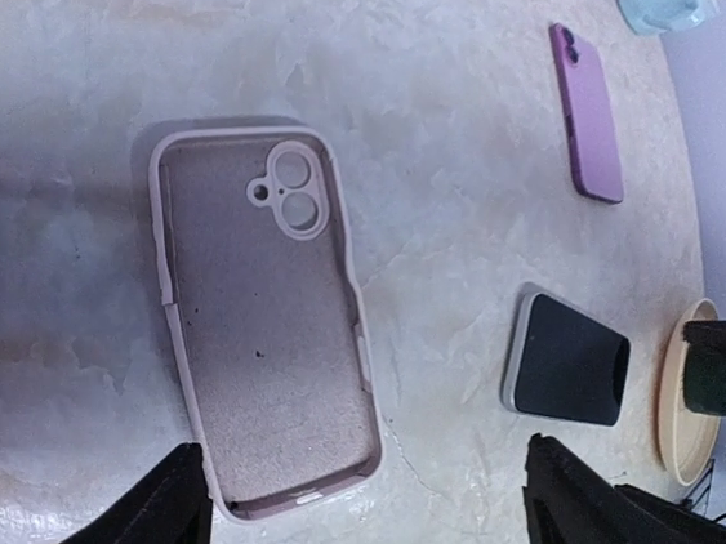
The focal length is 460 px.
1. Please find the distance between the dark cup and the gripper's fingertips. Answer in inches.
That's about 17.7 inches.
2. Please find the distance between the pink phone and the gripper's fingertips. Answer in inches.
That's about 12.8 inches.
